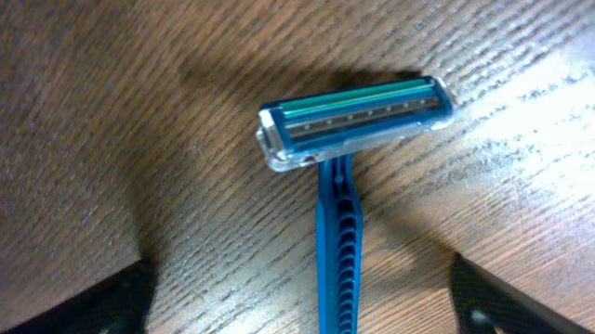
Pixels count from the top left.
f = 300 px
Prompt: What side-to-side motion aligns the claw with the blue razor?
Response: 0.4 centimeters to the right

